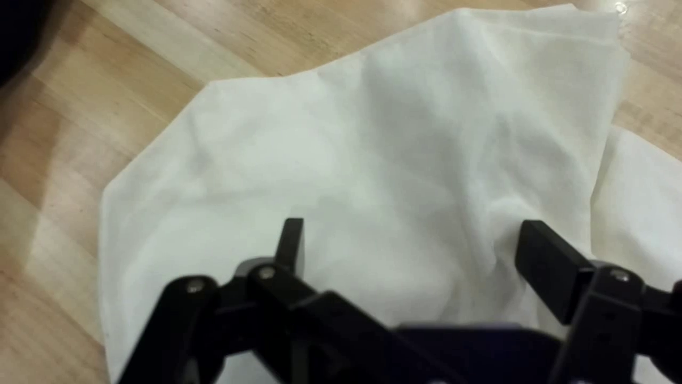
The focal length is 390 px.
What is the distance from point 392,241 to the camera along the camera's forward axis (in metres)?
0.18

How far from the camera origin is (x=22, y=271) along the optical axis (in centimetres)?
19.8

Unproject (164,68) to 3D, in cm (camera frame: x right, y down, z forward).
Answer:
(-10.3, -7.2, 22.8)

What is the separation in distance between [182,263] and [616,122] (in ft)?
0.79

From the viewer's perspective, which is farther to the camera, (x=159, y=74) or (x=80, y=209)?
(x=159, y=74)

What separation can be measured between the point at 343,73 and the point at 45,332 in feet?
0.65

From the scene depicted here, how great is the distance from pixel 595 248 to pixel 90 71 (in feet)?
0.93

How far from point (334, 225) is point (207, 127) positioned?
0.280 ft

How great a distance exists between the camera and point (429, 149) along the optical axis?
17.6 cm

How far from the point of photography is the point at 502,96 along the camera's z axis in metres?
0.17

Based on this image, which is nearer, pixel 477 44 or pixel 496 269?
pixel 496 269

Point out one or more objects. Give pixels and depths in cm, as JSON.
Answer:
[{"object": "cream cloth", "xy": [298, 155], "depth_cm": 20.5}]

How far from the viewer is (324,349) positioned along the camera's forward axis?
84 mm

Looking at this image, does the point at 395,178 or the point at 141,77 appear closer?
the point at 395,178

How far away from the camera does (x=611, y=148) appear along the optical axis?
19.5 cm

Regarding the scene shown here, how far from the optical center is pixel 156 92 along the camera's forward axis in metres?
0.22

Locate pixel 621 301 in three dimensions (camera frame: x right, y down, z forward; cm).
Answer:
(7.0, 2.7, 9.7)

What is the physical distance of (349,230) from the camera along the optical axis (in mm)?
189
